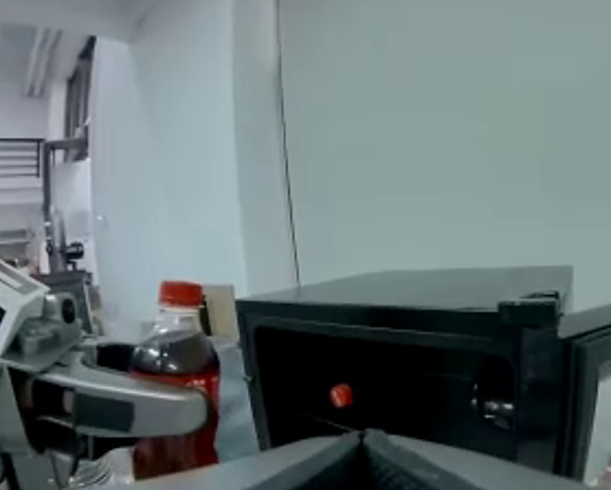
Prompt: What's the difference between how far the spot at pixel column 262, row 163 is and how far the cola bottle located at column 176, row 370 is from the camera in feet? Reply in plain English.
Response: Something like 3.4 feet.

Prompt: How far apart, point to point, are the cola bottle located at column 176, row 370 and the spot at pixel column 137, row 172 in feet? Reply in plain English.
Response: Roughly 6.6 feet.

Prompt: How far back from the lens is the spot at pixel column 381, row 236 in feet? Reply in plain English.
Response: It's 3.4 feet away.

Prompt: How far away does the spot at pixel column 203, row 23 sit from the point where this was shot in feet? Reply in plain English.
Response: That's 4.4 feet.

